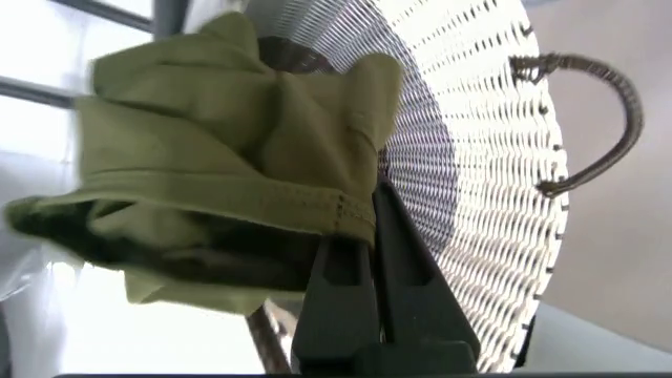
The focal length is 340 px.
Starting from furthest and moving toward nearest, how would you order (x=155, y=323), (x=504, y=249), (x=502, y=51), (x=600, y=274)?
(x=600, y=274)
(x=155, y=323)
(x=504, y=249)
(x=502, y=51)

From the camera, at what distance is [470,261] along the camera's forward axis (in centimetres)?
44.4

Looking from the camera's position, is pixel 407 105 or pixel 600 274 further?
pixel 600 274

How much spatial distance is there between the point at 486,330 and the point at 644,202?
572 millimetres

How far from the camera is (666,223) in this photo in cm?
66.4

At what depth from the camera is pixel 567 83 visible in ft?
2.63

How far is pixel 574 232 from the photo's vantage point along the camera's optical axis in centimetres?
79.5

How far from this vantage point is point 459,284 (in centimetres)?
44.5

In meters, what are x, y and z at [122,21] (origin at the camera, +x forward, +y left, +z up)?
(0.511, 0.324, 0.257)

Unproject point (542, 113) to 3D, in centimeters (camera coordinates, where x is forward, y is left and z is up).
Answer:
(33.4, -20.9, 7.5)

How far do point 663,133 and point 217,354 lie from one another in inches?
39.62

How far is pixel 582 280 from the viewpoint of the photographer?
773 millimetres

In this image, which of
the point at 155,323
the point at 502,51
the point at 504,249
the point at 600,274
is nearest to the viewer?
the point at 502,51

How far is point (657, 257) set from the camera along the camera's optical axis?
673 millimetres

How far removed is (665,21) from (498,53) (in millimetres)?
659

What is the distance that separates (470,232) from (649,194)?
523mm

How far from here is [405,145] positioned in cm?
54.9

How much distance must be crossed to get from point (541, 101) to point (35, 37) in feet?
2.13

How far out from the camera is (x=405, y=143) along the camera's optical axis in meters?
0.55

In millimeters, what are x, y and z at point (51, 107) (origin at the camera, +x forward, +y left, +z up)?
(486, 411, 119)

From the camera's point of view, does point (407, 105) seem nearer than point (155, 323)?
Yes

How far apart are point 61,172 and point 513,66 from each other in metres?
0.62

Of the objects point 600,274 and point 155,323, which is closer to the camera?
point 155,323
